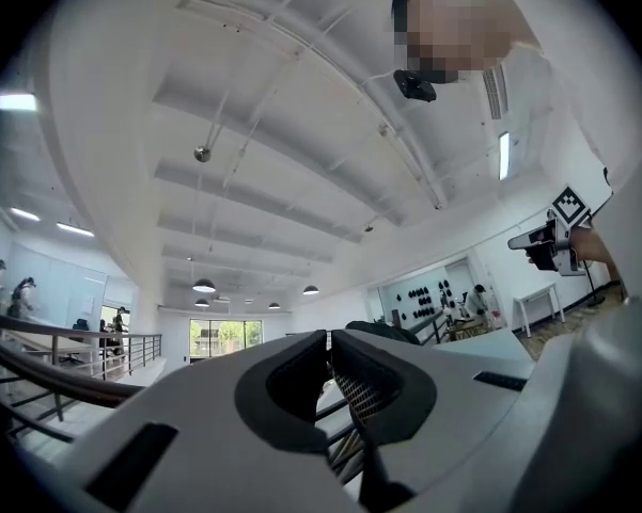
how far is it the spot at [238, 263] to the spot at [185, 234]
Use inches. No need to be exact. 79 inches.
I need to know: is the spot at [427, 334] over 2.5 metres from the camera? Yes.
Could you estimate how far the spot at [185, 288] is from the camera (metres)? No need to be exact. 5.54 metres.
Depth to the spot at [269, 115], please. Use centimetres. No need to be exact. 168 centimetres.
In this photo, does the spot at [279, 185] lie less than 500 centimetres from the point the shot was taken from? Yes.
